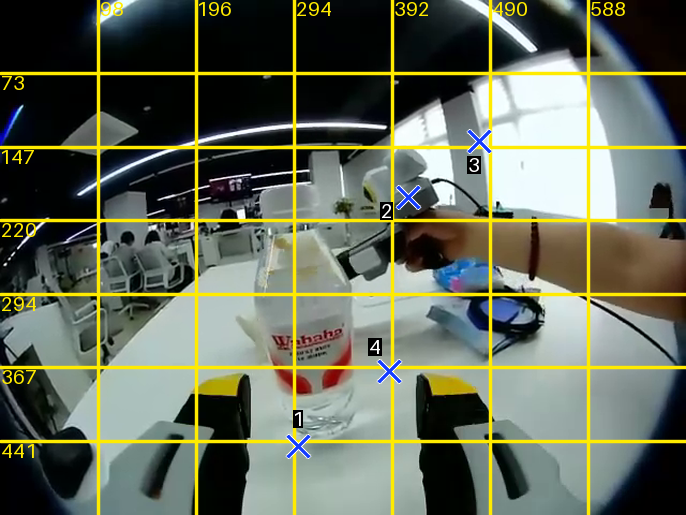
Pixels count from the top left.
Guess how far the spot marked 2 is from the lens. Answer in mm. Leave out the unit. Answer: 219
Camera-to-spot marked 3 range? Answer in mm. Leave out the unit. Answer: 2238
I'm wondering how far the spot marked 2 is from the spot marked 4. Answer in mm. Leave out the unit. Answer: 185
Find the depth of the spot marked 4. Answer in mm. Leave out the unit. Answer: 220
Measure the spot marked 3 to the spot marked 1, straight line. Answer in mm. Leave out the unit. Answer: 3432
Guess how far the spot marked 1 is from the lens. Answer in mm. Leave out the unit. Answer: 137
